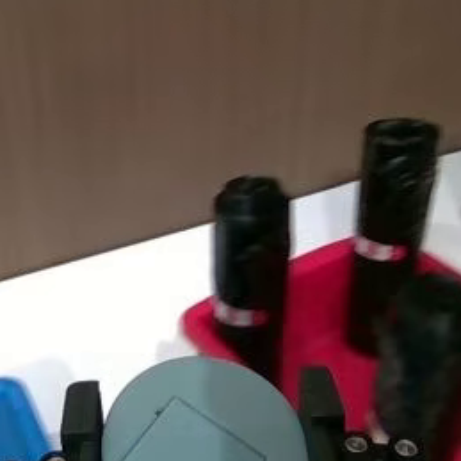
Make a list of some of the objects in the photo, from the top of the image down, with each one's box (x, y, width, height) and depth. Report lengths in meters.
1. black bottle: [347, 119, 93, 235], 0.404 m
2. black bottle: [214, 176, 76, 207], 0.354 m

